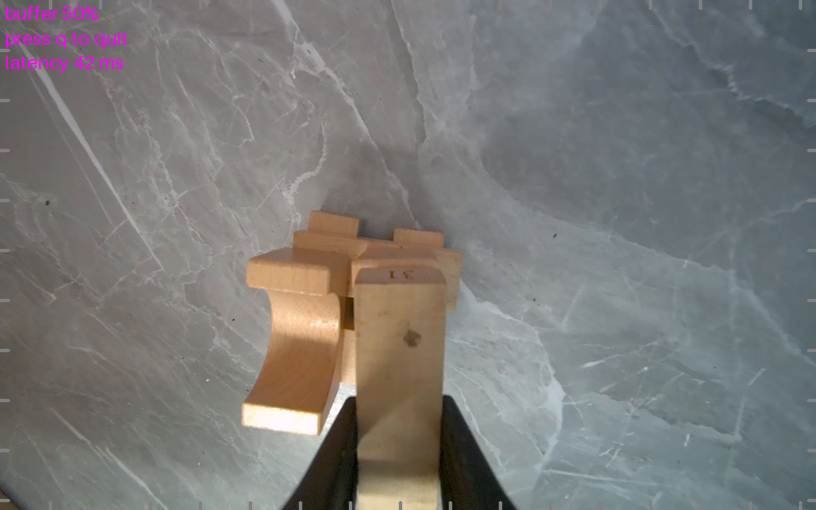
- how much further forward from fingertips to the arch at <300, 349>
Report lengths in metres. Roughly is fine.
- around 0.03 metres
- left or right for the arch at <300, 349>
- left
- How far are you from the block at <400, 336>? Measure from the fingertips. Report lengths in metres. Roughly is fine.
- around 0.03 metres
